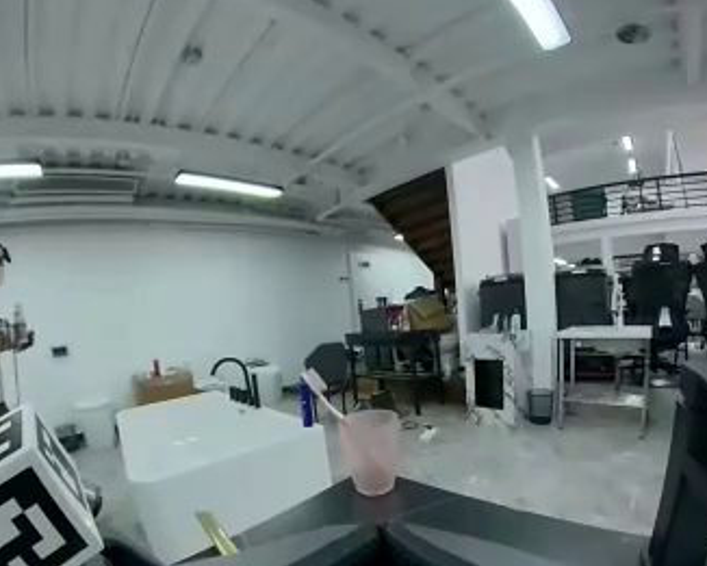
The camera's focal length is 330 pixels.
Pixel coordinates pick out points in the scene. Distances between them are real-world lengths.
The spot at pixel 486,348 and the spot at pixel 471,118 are 2.27 m apart.
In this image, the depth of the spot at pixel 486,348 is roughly 2.72 m.
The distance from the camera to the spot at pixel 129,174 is 3.44 m.
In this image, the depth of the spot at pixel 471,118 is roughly 3.12 m.
